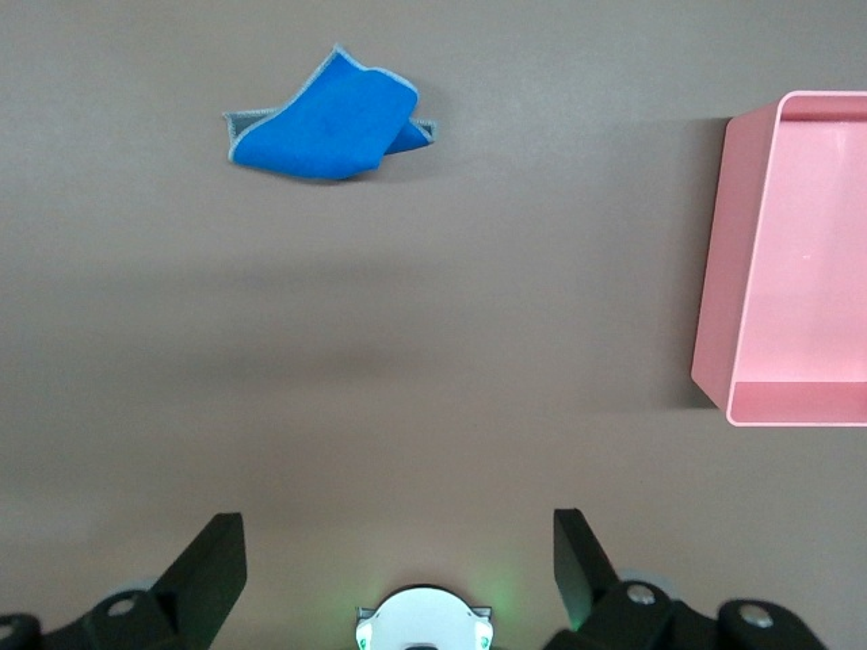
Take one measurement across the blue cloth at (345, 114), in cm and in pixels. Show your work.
Real span ≈ 18.3 cm
Edges: (250, 166), (407, 81)
Apparent span = √((407 − 250)² + (166 − 81)²) = 179 px
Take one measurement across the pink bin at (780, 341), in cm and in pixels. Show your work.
Real span ≈ 31.6 cm
Edges: (779, 102), (779, 424)
Apparent span = 424 − 102 = 322 px
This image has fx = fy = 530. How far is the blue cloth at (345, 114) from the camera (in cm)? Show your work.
Depth = focal length × real span ÷ apparent span = 530 × 18.3 ÷ 179 = 54.2 cm
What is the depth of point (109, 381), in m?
0.634
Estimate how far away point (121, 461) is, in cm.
66.3
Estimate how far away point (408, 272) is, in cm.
59.9
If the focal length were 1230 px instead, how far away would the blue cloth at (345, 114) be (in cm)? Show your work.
Depth = focal length × real span ÷ apparent span = 1230 × 18.3 ÷ 179 = 125.7 cm
